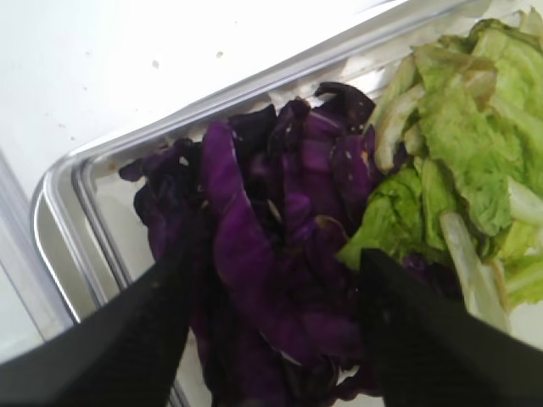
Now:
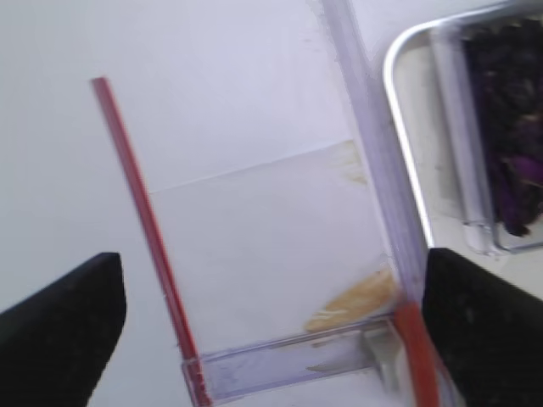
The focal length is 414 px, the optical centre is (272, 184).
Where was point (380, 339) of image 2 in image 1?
out of view
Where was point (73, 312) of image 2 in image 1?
on the gripper
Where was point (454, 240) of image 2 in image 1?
out of view
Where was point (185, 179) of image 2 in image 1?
out of view
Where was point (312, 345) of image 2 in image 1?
out of view
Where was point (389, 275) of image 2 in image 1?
out of view
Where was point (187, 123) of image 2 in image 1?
out of view
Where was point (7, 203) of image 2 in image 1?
out of view
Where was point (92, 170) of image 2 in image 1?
out of view
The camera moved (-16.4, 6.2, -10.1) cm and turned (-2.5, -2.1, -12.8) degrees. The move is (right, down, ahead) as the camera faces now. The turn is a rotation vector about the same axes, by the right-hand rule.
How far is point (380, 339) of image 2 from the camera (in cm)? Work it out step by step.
Match in image 1: out of view, so can't triangulate
Depth by eye ≈ 28.6 cm
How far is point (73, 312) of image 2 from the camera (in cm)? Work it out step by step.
Match in image 1: it moves with the camera, so can't triangulate
Depth by eye ≈ 9.2 cm
